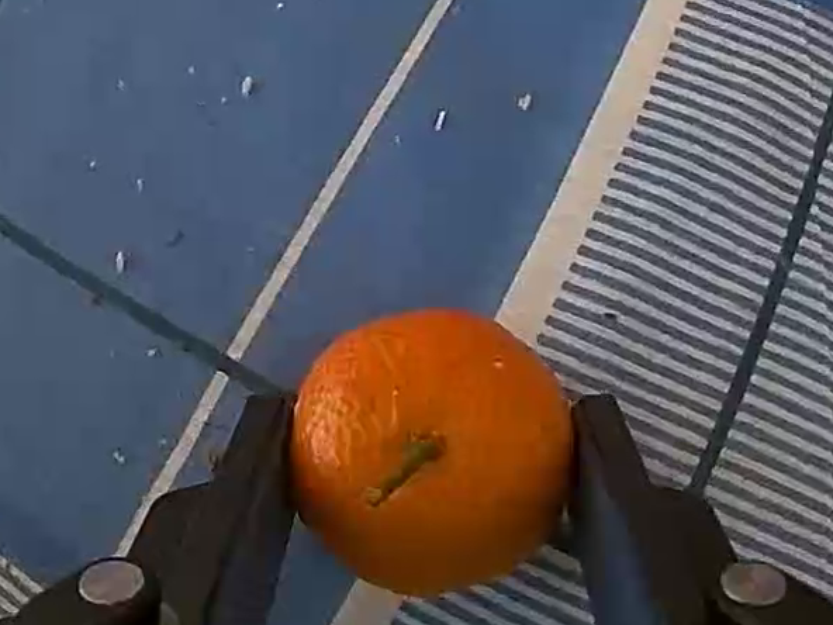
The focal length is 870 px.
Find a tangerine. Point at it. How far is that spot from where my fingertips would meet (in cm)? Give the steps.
Where the fingertips would meet: at (437, 424), depth ≈ 12.9 cm
Tangerine: at (428, 425), depth ≈ 10.2 cm
Forward = object depth - fingertip depth = 10.2 - 12.9 = -2.7 cm
Right of the fingertips ≈ -0.1 cm
Down from the fingertips ≈ -0.8 cm
Straight-line distance = √(forward² + right² + down²) = √((-2.7)² + (-0.1)² + (-0.8)²) = 2.8 cm
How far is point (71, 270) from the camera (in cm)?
15.0
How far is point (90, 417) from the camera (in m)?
0.139
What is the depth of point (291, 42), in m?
0.164
